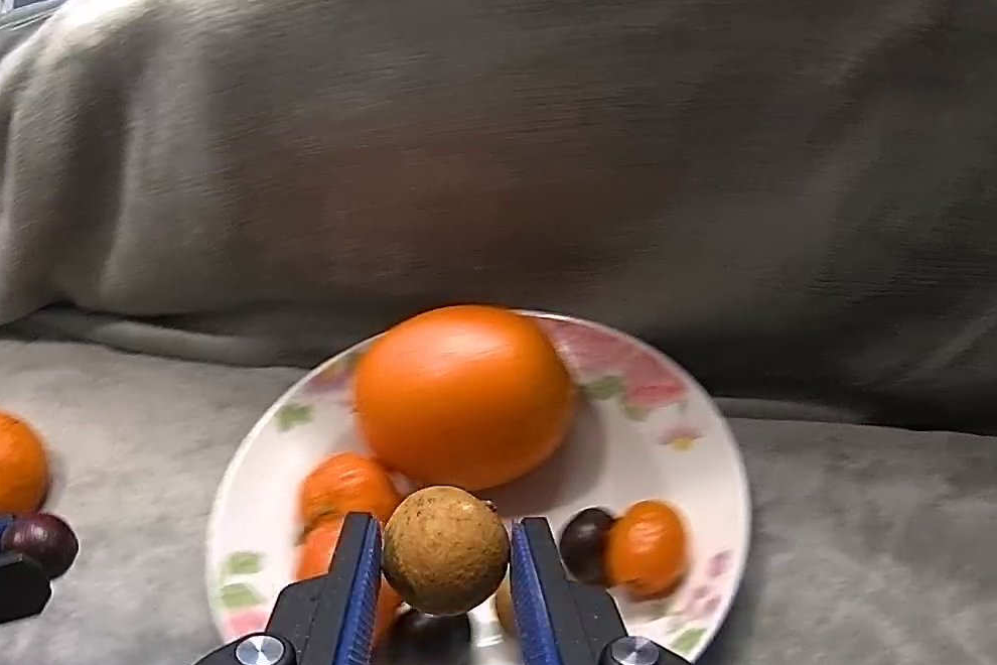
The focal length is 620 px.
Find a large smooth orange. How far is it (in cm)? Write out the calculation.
Location: (464, 397)
Edges: (367, 448), (559, 352)
Size in the image = √((559 − 367)² + (448 − 352)²) = 215 px
Physical size ≈ 7.2 cm
Distance from the camera = focal length × physical size ÷ size in the image = 620 × 7.2 ÷ 215 = 20.8 cm
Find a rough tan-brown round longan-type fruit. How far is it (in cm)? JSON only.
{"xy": [446, 563], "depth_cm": 11.5}
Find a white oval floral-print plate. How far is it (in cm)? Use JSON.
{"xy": [696, 447], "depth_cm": 19.7}
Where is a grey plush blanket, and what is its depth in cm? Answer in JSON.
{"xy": [535, 145], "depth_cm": 19.5}
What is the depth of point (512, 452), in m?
0.199
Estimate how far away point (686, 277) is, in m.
0.211
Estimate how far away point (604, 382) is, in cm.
23.3
